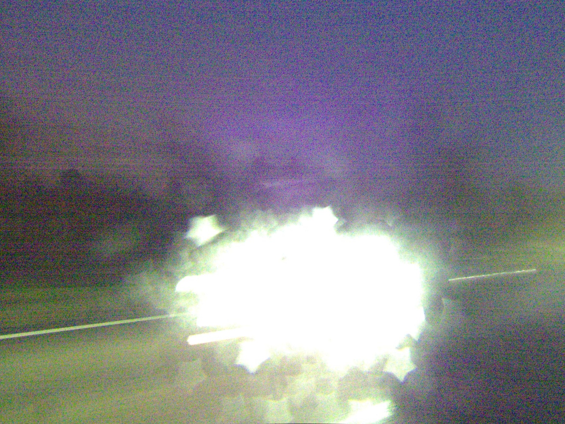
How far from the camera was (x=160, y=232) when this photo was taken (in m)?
8.86

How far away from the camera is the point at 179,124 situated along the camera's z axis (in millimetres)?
10348

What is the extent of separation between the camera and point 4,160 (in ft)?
26.6

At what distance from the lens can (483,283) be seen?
457 cm

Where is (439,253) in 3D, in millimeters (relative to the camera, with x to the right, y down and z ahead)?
(2421, 607, 5208)

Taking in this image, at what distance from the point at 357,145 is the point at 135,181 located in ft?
22.1

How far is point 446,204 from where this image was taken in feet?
47.5

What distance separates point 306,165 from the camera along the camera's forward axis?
1083cm

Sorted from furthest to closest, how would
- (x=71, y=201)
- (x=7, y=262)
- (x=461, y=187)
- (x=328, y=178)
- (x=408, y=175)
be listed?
(x=408, y=175) > (x=461, y=187) > (x=328, y=178) > (x=71, y=201) > (x=7, y=262)

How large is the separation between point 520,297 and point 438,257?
1.41 m

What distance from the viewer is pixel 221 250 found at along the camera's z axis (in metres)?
9.85

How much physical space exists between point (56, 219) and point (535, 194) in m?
20.4

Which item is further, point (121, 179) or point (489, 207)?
point (489, 207)

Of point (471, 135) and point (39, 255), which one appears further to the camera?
point (471, 135)

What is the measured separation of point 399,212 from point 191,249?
8113mm

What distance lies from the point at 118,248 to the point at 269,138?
5.25 meters

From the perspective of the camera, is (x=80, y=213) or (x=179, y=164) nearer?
(x=80, y=213)

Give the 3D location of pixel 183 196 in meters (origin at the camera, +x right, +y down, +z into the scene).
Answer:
(-2.60, -0.40, 9.40)

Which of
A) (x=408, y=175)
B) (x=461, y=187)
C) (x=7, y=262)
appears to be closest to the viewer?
(x=7, y=262)

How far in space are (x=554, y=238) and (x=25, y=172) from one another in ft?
73.4

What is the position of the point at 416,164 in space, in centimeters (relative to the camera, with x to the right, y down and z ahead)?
(607, -206, 1538)

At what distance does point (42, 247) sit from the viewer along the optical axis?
7.55m

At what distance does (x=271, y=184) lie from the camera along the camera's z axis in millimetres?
10128
